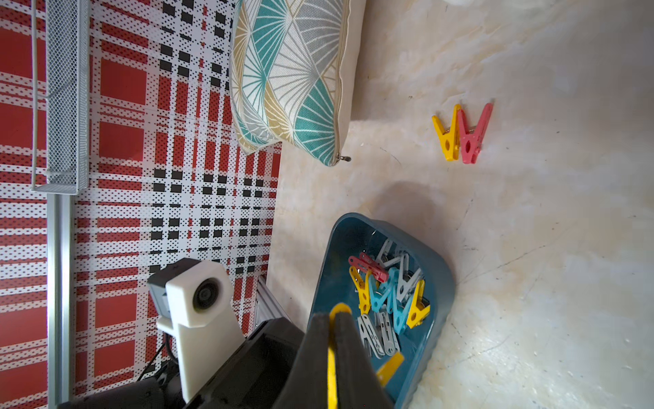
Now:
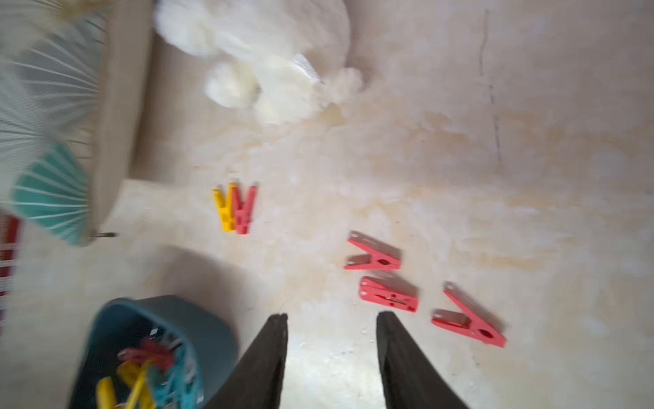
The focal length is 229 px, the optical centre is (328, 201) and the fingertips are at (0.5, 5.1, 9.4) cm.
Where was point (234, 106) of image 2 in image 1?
[472, 3]
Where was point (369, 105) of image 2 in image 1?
out of view
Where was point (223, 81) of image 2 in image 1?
out of view
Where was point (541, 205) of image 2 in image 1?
out of view
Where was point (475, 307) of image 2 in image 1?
out of view
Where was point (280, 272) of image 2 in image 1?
[526, 211]
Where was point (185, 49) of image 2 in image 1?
out of view
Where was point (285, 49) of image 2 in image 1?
out of view
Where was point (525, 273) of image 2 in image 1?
out of view
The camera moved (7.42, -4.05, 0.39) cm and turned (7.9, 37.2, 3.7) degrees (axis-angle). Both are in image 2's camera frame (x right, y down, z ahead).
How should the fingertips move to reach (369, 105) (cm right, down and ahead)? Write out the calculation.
Same point in image 1: out of view, so can't triangulate
Depth by eye ~ 25.7 cm
Right of the camera ~ 4.7 cm
Down from the camera ~ -10.0 cm
From the fingertips = (right, down, depth) - fingertips = (4.7, -10.0, 25.7) - (0.5, 5.1, 9.4) = (4.2, -15.1, 16.3) cm
Would closing now pinch that exact spot? no
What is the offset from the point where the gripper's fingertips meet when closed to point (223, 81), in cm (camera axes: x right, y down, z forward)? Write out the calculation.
Same point in image 1: out of view, so can't triangulate
Depth by eye ~ 24.9 cm
Right of the camera ~ -11.4 cm
Down from the camera ~ -12.2 cm
From the fingertips = (right, down, depth) - fingertips = (-11.4, -12.2, 24.9) - (0.5, 5.1, 9.4) = (-11.9, -17.3, 15.5) cm
Would closing now pinch that exact spot? no
